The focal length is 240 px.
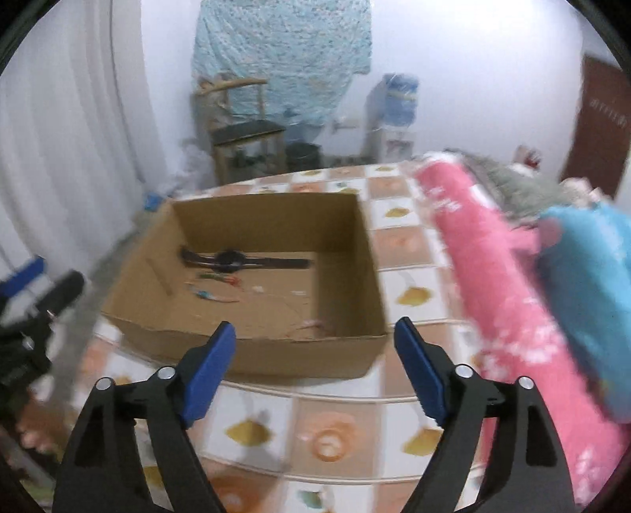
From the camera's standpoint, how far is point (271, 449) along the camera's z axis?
0.643 ft

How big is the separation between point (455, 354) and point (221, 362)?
0.912 ft

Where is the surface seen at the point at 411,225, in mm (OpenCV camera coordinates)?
(176, -56, 421)

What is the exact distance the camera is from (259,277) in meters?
0.36

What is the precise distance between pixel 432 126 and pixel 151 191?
2.20 metres

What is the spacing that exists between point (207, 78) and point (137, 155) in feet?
2.41

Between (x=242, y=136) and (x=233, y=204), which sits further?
(x=242, y=136)

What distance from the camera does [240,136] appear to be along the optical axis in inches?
44.63

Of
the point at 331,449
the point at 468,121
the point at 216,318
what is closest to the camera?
the point at 331,449

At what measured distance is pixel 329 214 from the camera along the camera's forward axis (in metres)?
0.35

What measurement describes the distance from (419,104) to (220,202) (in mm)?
1788

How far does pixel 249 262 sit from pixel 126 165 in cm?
152.0

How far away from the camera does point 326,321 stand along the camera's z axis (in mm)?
308

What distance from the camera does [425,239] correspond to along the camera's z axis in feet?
1.29

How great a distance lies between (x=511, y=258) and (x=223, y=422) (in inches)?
20.24

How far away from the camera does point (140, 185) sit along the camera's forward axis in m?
1.36

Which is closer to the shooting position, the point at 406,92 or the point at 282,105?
the point at 406,92

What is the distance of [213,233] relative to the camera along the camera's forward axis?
375 mm

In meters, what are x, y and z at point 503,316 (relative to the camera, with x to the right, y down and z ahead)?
(0.276, 0.086, 0.269)

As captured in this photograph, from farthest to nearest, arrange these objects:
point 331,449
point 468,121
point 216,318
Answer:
point 468,121, point 216,318, point 331,449

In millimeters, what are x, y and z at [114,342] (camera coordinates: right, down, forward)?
(-319, 134, 270)

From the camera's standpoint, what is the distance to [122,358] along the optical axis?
9.98 inches

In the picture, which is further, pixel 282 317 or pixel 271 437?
pixel 282 317
